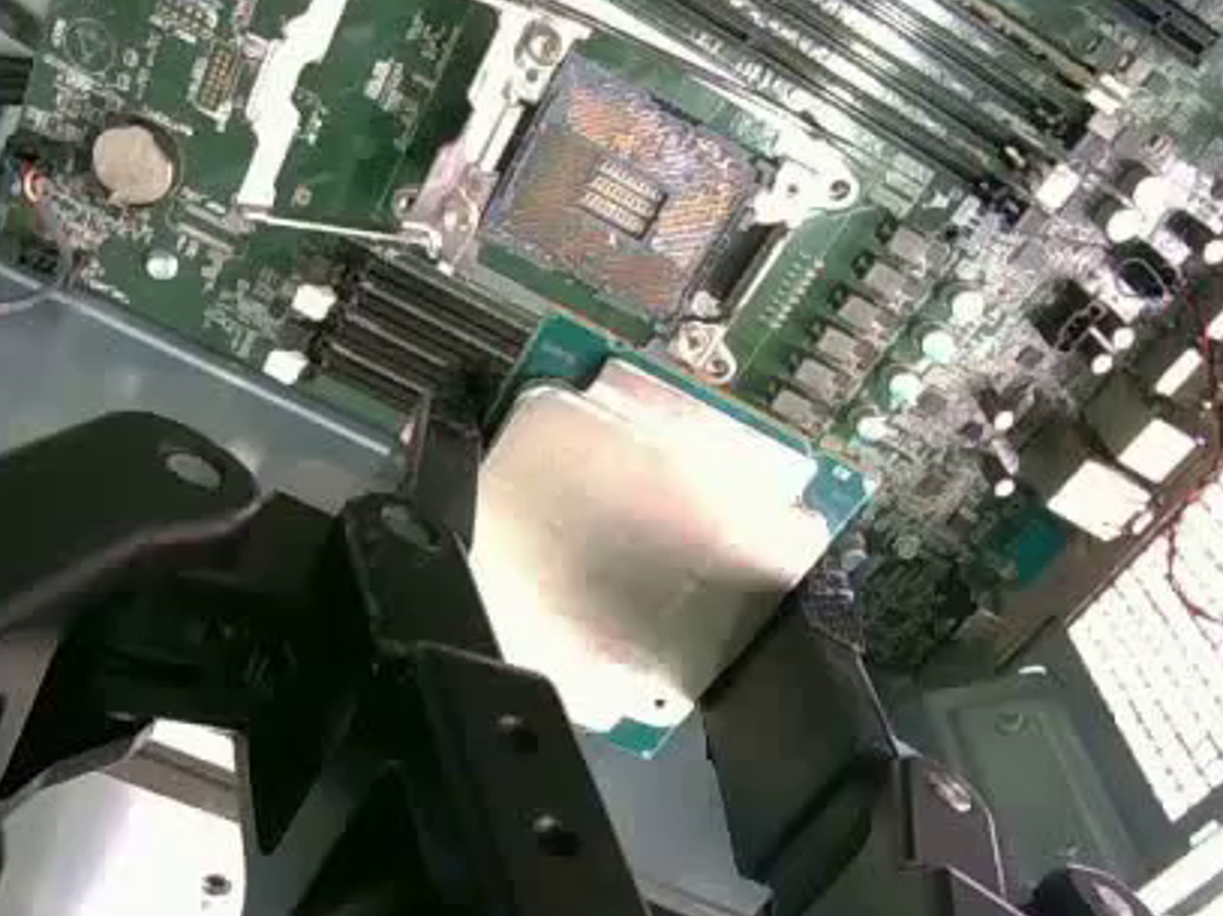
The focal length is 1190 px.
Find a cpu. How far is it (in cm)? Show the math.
Position in the image: (644, 572)
Opposite edges: (506, 423), (755, 631)
Span in the image = √((755 - 506)² + (631 - 423)²) = 324 px
Physical span ≈ 4.2 cm
Depth = focal length × physical span / span in the image = 1190 × 4.2 / 324 = 15.4 cm
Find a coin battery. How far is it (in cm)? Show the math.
Position in the image: (133, 163)
Opposite edges: (91, 165), (175, 165)
Span in the image = 175 - 91 = 84 px
Physical span ≈ 2.2 cm
Depth = focal length × physical span / span in the image = 1190 × 2.2 / 84 = 31.2 cm
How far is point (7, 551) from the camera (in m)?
0.084
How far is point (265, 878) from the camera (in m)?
0.106
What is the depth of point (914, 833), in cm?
11.2
